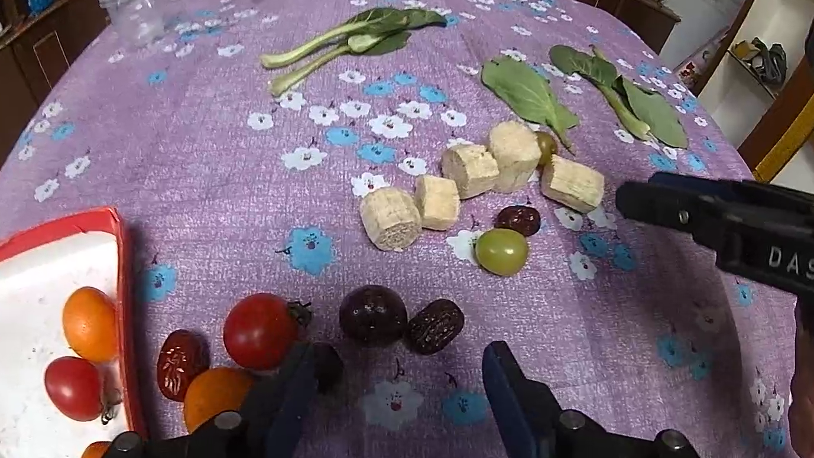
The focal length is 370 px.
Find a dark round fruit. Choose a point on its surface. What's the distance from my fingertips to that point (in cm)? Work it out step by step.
Where the fingertips would meet: at (398, 350), depth ≈ 13.1 cm
Dark round fruit: at (373, 315), depth ≈ 14.5 cm
Forward = object depth - fingertip depth = 14.5 - 13.1 = 1.4 cm
Right of the fingertips ≈ -1.0 cm
Down from the fingertips ≈ -1.1 cm
Distance = √(forward² + right² + down²) = √(1.4² + (-1.0)² + (-1.1)²) = 2.0 cm
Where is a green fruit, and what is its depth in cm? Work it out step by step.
Location: (500, 250)
Edge pixels: (476, 245), (526, 257)
Size in pixels = √((526 - 476)² + (257 - 245)²) = 51 px
Actual size ≈ 2.6 cm
Depth = focal length × actual size / size in pixels = 370 × 2.6 / 51 = 18.9 cm
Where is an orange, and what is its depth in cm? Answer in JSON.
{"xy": [218, 389], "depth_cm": 11.4}
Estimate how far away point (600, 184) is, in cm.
19.8
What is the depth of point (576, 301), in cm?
18.2
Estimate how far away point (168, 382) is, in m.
0.124
